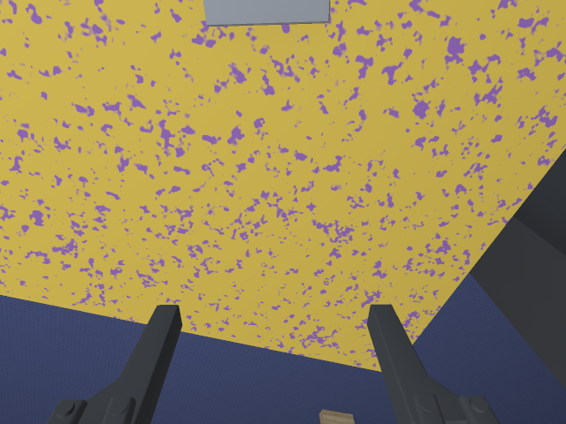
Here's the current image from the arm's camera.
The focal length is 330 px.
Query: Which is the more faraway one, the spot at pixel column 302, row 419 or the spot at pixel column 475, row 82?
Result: spot at pixel column 302, row 419
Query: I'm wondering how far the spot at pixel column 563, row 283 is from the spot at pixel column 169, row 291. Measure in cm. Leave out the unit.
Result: 54.3
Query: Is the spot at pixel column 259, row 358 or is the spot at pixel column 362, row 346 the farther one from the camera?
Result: spot at pixel column 259, row 358
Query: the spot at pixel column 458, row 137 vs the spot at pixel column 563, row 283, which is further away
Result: spot at pixel column 563, row 283
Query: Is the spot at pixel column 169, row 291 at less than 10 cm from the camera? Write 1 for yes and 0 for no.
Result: 0
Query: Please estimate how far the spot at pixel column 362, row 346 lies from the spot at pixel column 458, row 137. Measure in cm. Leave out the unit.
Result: 21.2
